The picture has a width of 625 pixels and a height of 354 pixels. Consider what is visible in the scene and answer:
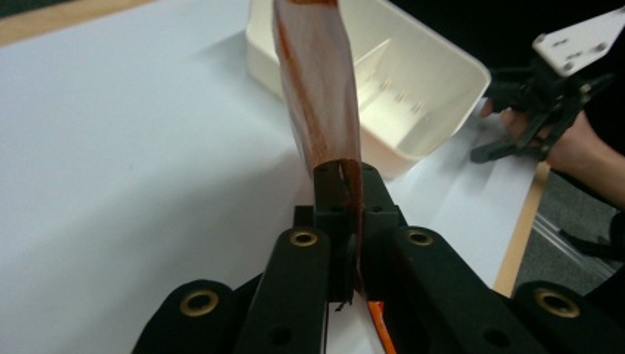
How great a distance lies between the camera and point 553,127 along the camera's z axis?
0.339 meters

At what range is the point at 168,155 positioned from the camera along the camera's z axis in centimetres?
28.8

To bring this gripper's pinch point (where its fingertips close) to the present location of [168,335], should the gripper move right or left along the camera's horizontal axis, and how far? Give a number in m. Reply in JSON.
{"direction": "left", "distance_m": 0.032}

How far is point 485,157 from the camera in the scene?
0.343m

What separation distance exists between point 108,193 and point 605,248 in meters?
1.530

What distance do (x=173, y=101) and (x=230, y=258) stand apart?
0.175 meters

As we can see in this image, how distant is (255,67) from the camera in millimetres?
342

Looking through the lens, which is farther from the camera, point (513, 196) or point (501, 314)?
point (513, 196)

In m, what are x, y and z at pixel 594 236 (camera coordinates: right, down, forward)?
(1.155, 0.243, 1.300)

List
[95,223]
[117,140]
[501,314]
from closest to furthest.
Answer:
1. [501,314]
2. [95,223]
3. [117,140]

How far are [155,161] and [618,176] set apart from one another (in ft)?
1.631

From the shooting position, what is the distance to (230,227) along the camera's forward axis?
0.268 metres

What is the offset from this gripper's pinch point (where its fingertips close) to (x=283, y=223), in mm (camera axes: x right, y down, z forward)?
(-35, 39, 171)

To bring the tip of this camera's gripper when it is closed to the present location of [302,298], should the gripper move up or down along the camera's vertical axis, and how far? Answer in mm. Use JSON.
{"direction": "down", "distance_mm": 19}

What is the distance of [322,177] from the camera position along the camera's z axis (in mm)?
103

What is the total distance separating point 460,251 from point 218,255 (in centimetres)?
23.1

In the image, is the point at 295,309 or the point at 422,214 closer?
the point at 295,309

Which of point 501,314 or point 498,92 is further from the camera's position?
point 498,92

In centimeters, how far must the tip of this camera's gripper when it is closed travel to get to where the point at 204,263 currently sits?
17.7

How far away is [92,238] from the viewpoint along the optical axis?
0.771 feet

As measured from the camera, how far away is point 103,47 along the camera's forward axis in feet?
1.100

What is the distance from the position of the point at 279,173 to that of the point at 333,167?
0.201m

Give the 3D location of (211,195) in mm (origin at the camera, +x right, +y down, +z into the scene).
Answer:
(-88, 16, 278)

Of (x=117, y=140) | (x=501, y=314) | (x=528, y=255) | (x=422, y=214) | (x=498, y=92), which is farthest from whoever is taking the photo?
(x=528, y=255)

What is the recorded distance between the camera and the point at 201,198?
0.901ft

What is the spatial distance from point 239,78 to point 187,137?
10.1cm

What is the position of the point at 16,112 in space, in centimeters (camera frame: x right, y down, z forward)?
(-25.3, -5.5, 27.2)
